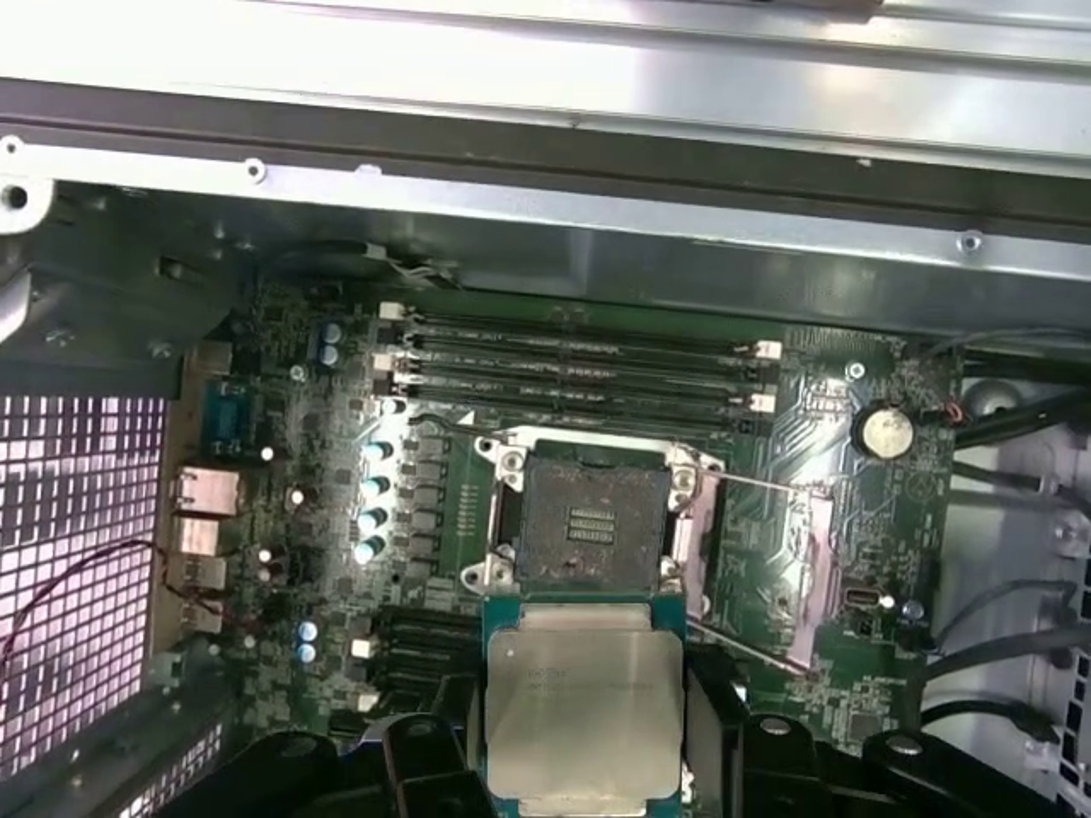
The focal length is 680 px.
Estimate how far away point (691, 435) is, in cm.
27.8
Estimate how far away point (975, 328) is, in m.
0.24
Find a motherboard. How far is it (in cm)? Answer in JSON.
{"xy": [767, 459], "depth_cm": 27.8}
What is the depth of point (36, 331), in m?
0.16
